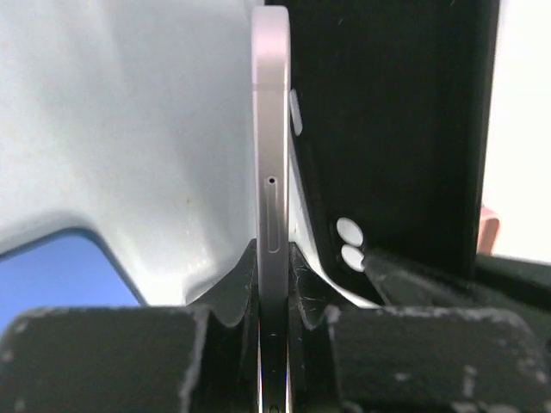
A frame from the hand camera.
In three-dimensional space, how far apart are the spot at 497,77 and the spot at 270,155 (millimeters)?
Answer: 182 mm
How distant is the spot at 442,381 from the spot at 534,111 (millimeters)?
Answer: 248 mm
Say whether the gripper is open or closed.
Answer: The gripper is nearly closed, with its fingers on either side of a thin silvery object.
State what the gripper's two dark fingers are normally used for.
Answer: Grasping and holding objects
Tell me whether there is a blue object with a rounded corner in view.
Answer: Yes, there is a blue object with a rounded corner.
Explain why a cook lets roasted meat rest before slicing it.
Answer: Resting helps the meat keep more of its juices when it is cut.
